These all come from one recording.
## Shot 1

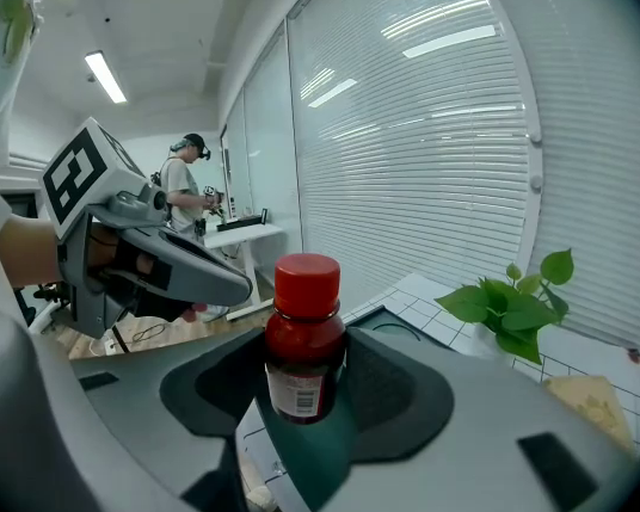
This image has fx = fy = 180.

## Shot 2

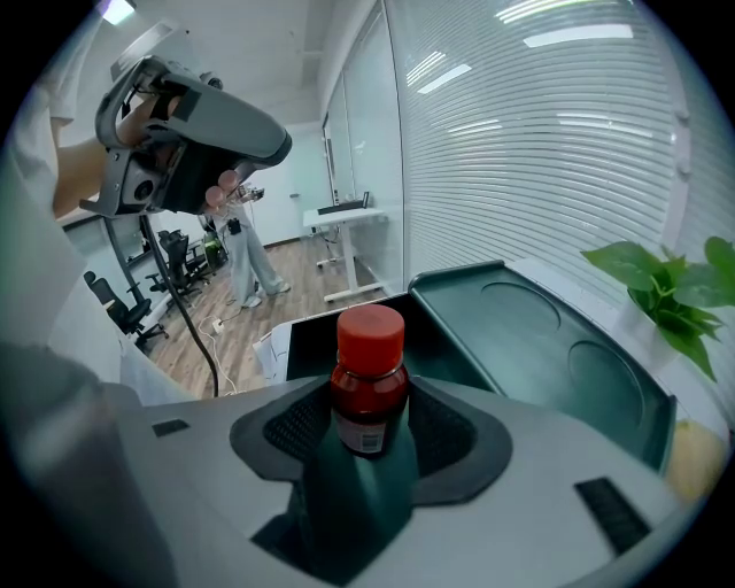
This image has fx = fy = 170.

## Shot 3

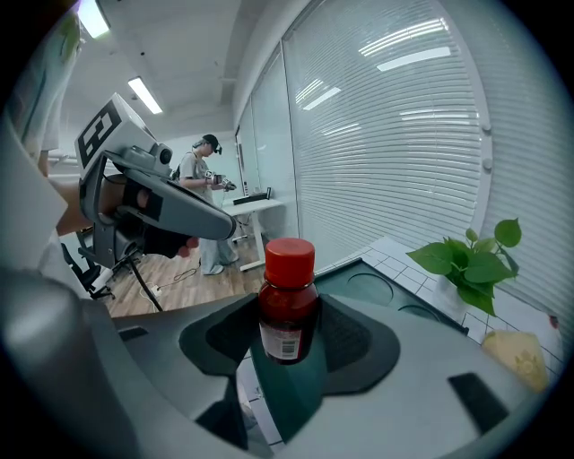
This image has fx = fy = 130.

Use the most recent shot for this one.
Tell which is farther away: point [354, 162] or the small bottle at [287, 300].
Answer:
Point [354, 162]
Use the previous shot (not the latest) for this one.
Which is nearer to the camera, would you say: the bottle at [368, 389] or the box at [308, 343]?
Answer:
The bottle
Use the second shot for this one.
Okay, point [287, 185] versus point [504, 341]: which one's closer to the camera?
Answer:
Point [504, 341]
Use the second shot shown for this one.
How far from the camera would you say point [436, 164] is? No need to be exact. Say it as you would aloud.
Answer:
Sixty-six centimetres
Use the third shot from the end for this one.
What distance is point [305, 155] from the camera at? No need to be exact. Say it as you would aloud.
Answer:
One hundred centimetres
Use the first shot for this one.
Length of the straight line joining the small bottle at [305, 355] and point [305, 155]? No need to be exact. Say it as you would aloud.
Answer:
One hundred fourteen centimetres
